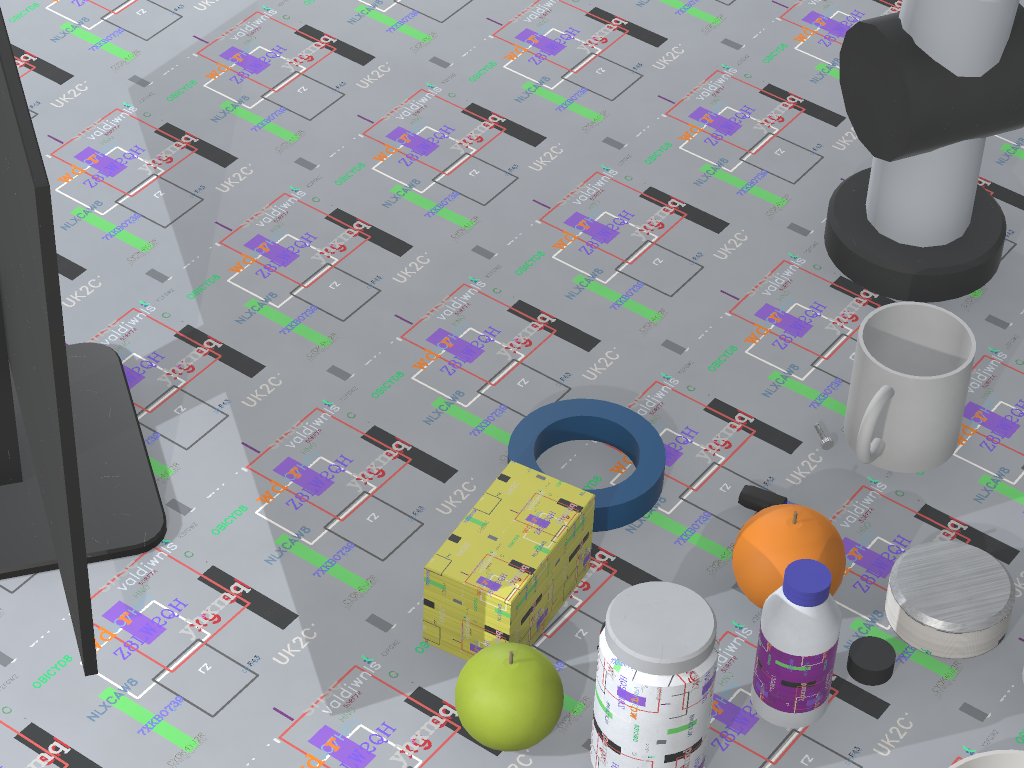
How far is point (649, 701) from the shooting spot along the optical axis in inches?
66.91

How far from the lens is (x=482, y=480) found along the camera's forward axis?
77.93 inches

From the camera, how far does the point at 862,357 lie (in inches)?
77.28

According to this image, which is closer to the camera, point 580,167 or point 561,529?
point 561,529

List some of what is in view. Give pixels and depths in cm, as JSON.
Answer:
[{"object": "mug", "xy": [905, 405], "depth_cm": 195.7}, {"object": "jar", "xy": [655, 679], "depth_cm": 169.0}]

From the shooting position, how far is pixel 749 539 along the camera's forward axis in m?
1.862

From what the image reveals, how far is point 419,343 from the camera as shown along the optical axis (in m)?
2.086

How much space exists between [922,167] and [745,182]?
0.199 meters

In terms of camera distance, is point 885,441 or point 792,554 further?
point 885,441

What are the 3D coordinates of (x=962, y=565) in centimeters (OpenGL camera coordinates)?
(30.6, -12.3, -188.5)

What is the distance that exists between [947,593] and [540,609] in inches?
10.81

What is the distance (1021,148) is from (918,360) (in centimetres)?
33.7

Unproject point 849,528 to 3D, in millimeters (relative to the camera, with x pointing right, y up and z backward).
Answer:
(238, -102, -1957)

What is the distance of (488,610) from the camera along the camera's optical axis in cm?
180.7

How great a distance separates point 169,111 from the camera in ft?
7.508

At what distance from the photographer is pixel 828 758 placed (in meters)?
1.800

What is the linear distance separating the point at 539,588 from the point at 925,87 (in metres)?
0.485

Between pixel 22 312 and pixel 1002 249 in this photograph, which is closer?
pixel 22 312
